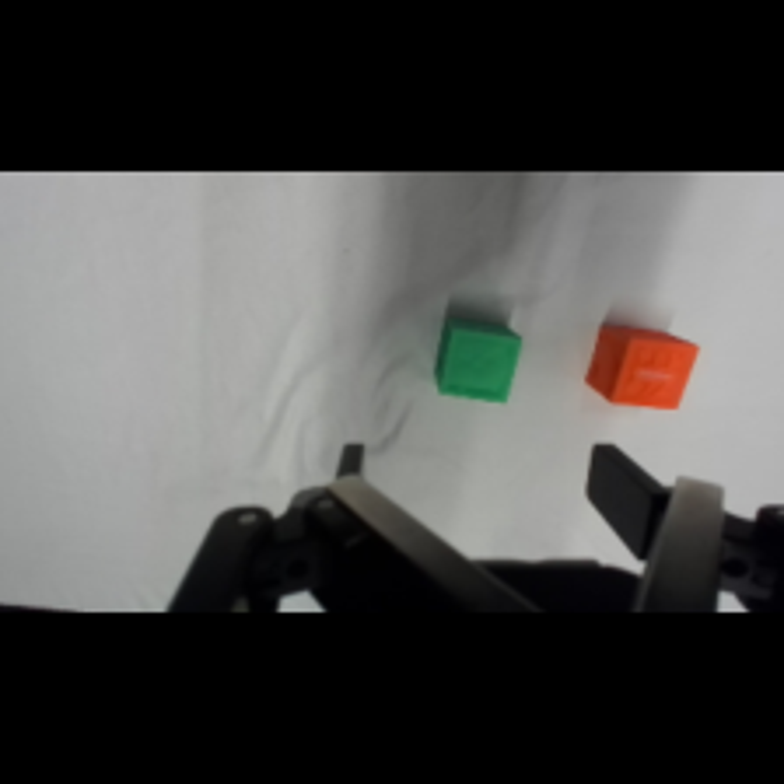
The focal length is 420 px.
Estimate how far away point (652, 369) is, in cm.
34.4
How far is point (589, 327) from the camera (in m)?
0.38
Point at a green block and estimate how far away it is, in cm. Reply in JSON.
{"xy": [477, 362], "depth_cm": 33.9}
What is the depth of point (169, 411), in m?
0.41
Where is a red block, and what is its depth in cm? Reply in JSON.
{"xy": [631, 365], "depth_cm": 34.3}
